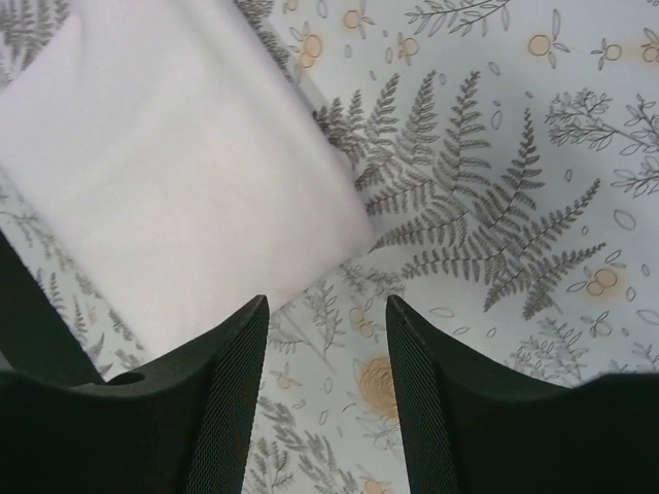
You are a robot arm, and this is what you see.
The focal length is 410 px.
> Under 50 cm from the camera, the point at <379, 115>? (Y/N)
Y.
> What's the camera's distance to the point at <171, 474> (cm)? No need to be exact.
About 7 cm.
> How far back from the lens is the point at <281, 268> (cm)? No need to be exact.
About 22 cm.
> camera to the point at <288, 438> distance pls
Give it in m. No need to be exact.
About 0.28 m.
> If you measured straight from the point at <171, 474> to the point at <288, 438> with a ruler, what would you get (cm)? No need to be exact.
About 24 cm.
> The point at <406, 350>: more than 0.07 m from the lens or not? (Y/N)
Y.
